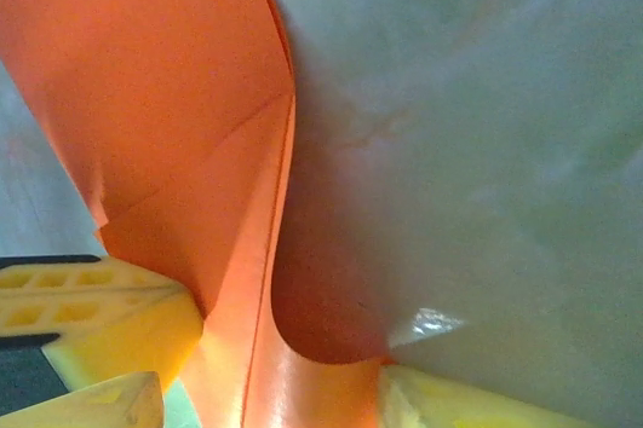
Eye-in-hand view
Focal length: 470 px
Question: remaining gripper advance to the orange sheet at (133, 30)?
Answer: 0.052 m

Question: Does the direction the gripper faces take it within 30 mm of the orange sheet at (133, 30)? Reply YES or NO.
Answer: NO

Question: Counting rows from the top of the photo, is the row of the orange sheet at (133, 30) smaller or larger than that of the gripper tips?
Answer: smaller

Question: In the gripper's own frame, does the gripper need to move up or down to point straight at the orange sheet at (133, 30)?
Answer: up

